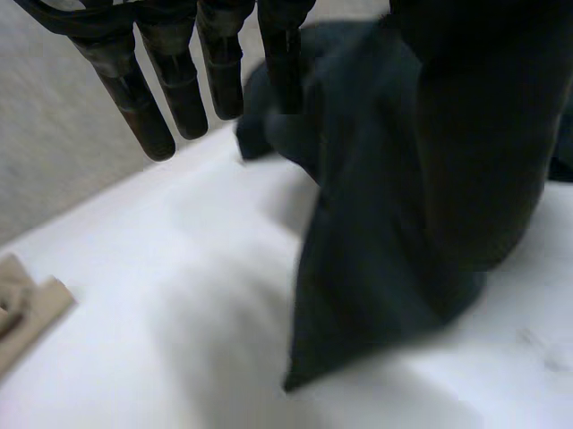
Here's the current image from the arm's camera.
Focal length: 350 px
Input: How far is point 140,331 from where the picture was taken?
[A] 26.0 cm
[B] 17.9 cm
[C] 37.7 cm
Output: A
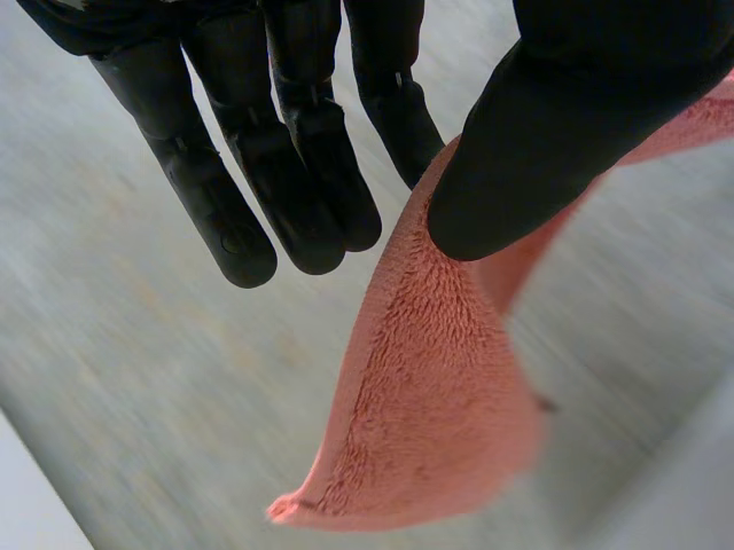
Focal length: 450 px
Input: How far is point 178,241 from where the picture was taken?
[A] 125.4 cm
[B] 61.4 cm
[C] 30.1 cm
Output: B
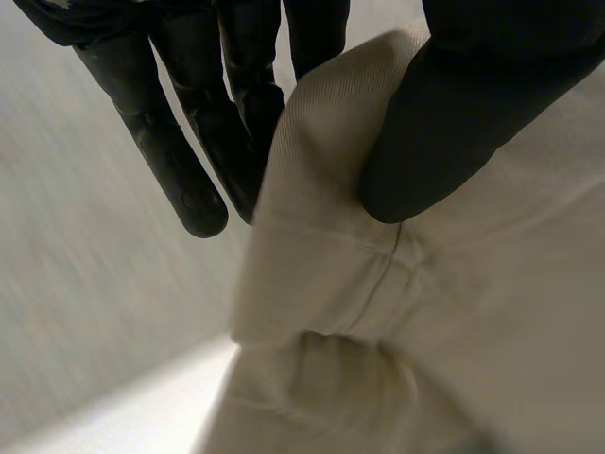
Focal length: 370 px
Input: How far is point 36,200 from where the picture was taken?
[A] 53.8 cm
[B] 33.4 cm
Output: A
